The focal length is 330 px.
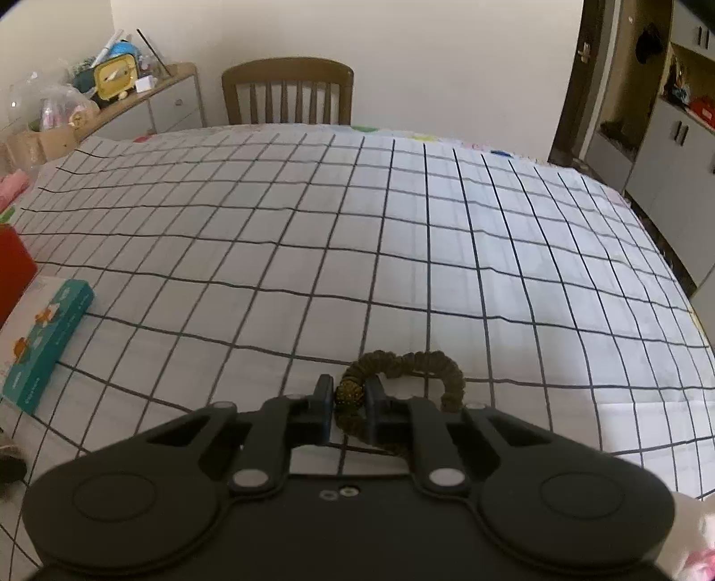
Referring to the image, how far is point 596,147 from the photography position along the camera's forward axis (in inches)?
75.89

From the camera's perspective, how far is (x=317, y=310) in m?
0.21

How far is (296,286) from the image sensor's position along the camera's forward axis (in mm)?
221

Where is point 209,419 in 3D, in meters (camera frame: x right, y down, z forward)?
(-0.036, 0.030, 0.078)

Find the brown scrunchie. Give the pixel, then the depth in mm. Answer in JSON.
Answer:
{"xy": [402, 369], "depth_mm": 159}

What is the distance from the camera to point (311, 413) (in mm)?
95

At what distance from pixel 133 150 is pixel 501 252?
0.53 meters

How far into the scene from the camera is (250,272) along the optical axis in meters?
0.23

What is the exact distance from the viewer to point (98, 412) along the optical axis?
0.502 ft

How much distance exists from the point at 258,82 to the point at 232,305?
959 mm

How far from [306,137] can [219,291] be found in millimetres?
268

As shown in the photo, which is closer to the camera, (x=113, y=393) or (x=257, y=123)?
(x=113, y=393)

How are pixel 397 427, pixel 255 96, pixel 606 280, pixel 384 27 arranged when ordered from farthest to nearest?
pixel 255 96
pixel 384 27
pixel 606 280
pixel 397 427

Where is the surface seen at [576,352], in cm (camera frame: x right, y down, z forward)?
(15.3, 3.2, 18.7)

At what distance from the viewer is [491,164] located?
35.6 cm

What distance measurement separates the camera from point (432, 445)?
0.224 ft

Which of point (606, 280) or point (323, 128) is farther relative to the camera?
point (323, 128)

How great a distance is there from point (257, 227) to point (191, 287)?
0.255 ft
